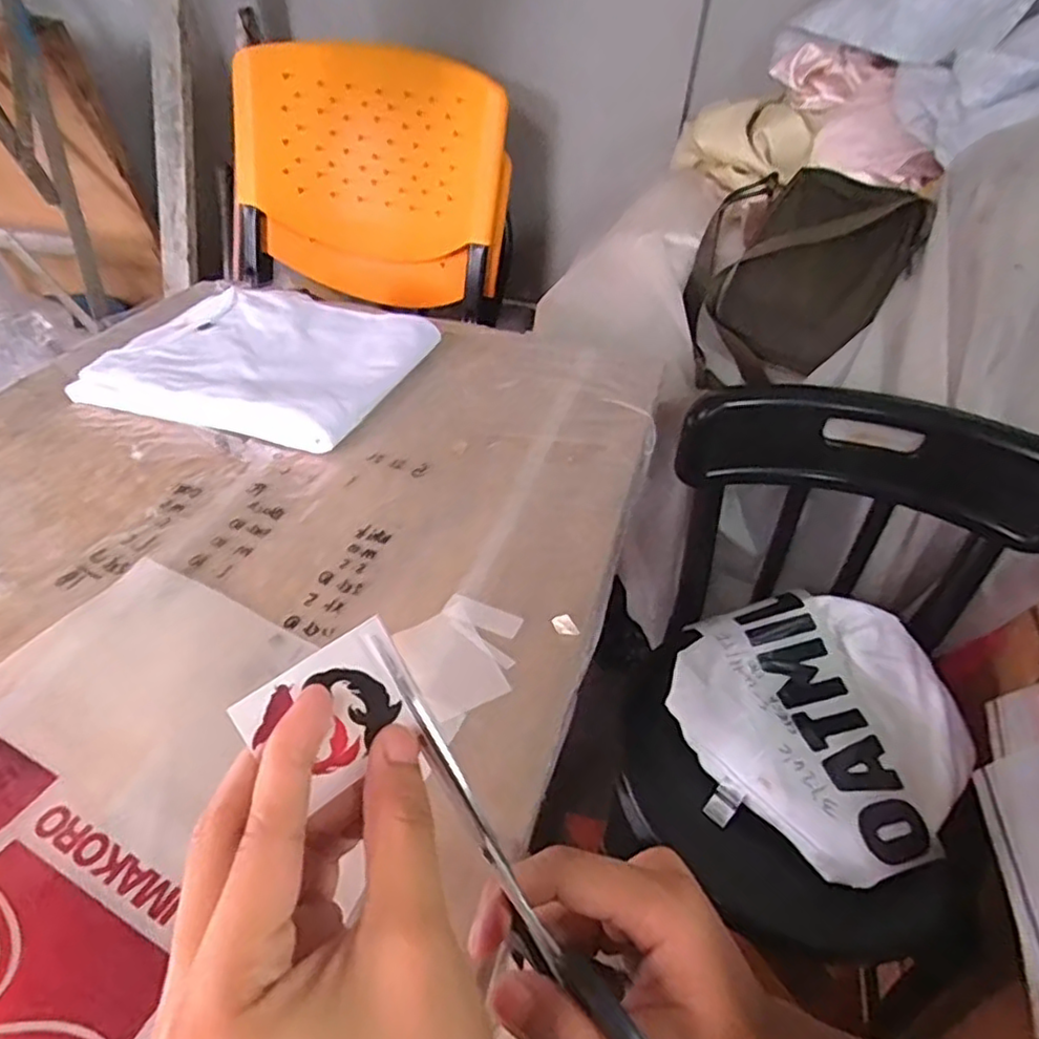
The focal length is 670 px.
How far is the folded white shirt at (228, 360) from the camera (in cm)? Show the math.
Endpoints: (65, 391), (438, 332)
Real size ≈ 35.7 cm
Size in pixels = √((438 - 65)² + (391 - 332)²) = 378 px
Distance = focal length × real size / size in pixels = 670 × 35.7 / 378 = 63.3 cm
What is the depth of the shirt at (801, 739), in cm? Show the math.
Endpoints: (682, 739), (972, 741)
Real size ≈ 31.5 cm
Size in pixels = √((972 - 682)² + (741 - 739)²) = 290 px
Distance = focal length × real size / size in pixels = 670 × 31.5 / 290 = 72.8 cm
